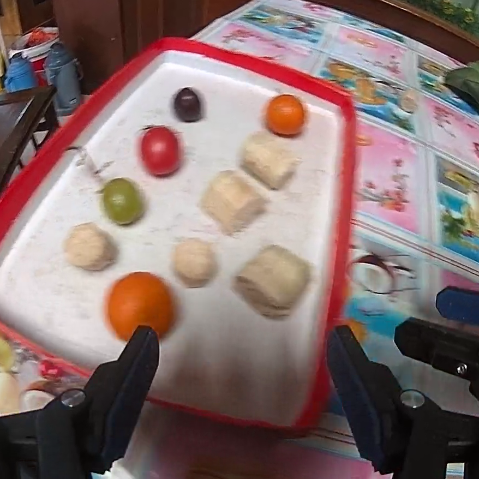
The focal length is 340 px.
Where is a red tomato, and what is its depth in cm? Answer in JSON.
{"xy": [159, 143], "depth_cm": 20.4}
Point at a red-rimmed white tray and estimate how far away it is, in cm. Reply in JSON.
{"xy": [232, 364], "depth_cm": 16.2}
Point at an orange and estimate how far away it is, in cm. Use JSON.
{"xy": [141, 298], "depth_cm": 14.3}
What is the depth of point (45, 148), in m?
0.186
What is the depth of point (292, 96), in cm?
25.0
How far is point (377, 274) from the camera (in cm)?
20.9
